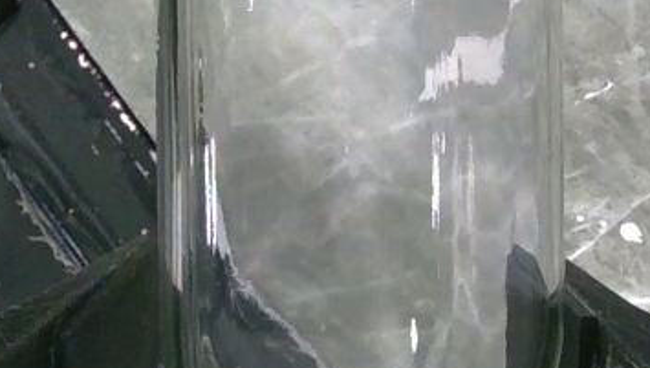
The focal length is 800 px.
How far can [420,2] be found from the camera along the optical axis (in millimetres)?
111

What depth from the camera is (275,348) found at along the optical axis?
114mm

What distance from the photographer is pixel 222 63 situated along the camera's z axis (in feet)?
0.377

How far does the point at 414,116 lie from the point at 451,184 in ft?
0.036

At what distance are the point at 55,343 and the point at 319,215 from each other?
0.124 ft

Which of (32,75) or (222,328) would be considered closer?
(222,328)

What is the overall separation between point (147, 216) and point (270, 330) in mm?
240

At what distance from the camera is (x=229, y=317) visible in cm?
11.6

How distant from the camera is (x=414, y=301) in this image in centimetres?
11.3

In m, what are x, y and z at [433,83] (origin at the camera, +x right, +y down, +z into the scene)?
(0.015, -0.014, 0.112)

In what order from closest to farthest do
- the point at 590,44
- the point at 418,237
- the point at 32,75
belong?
the point at 418,237, the point at 590,44, the point at 32,75

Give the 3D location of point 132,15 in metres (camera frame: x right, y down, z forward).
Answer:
(-0.079, -0.070, 0.330)

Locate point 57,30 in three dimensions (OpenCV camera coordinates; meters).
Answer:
(-0.113, -0.066, 0.342)

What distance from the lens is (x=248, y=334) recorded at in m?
0.115

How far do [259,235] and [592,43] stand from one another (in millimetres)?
199

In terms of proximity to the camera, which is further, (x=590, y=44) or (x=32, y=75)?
(x=32, y=75)

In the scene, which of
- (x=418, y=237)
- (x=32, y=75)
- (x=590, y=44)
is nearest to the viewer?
(x=418, y=237)

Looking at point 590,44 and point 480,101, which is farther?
point 590,44

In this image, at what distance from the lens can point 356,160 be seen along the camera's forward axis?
0.112m

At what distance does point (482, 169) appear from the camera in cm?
11.4

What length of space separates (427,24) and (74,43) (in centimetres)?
26.2

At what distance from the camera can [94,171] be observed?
348mm

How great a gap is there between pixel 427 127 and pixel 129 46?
0.807ft
